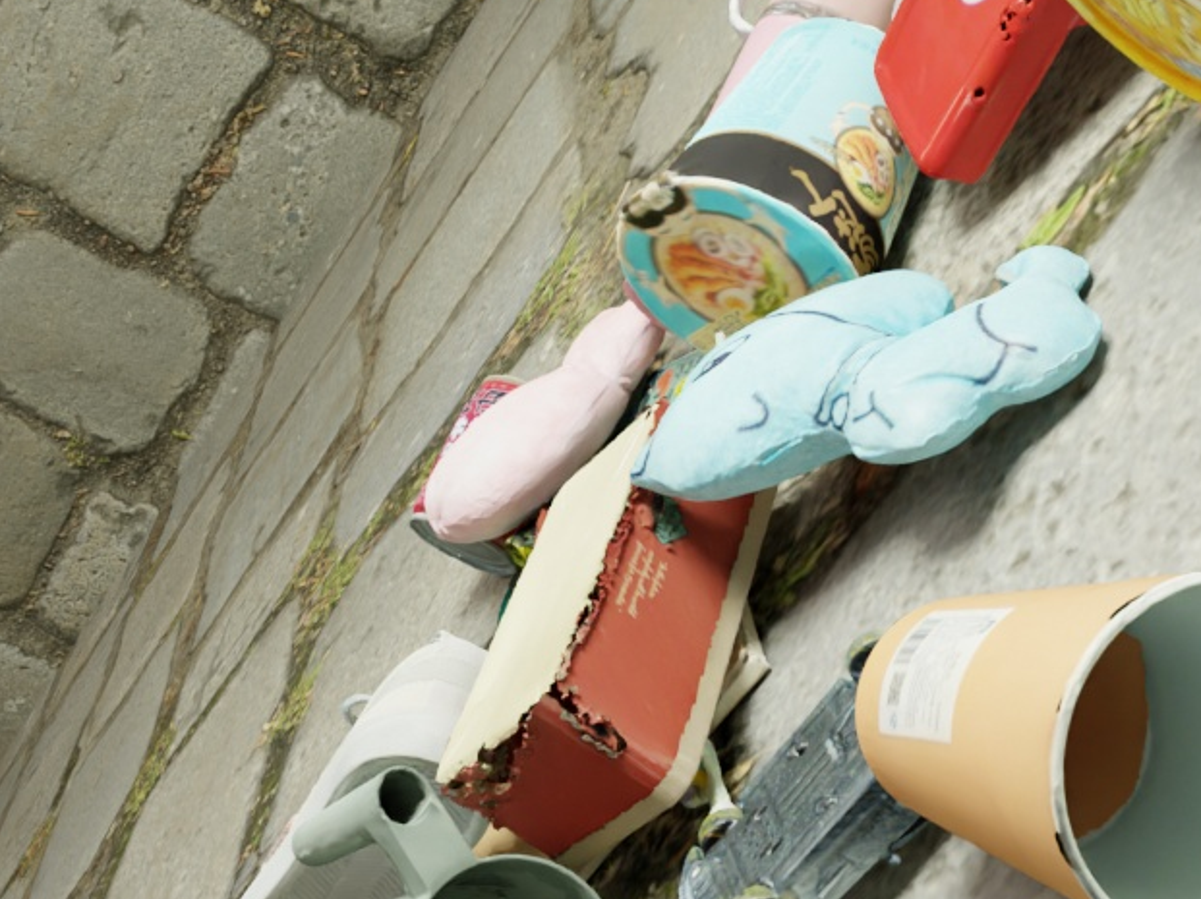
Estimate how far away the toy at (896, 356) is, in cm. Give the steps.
Opposite edges: (651, 431), (1101, 341)
Real span ≈ 15.6 cm
Apparent span = √((1101 − 651)² + (431 − 341)²) = 459 px
Focal length ≈ 1770 px
Depth = focal length × real span / apparent span = 1770 × 15.6 / 459 = 60.2 cm
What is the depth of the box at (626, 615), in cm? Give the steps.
Opposite edges: (653, 411), (483, 815)
Real span ≈ 16.3 cm
Apparent span = √((653 − 483)² + (815 − 411)²) = 438 px
Depth = focal length × real span / apparent span = 1770 × 16.3 / 438 = 65.9 cm
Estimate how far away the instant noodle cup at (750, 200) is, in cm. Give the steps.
Opposite edges: (885, 36), (638, 298)
Real span ≈ 14.9 cm
Apparent span = √((885 − 638)² + (298 − 36)²) = 360 px
Depth = focal length × real span / apparent span = 1770 × 14.9 / 360 = 73.3 cm
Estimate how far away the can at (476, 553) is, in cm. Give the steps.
Opposite edges: (492, 375), (492, 576)
Real span ≈ 11.0 cm
Apparent span = 576 − 375 = 201 px
Depth = focal length × real span / apparent span = 1770 × 11.0 / 201 = 96.9 cm
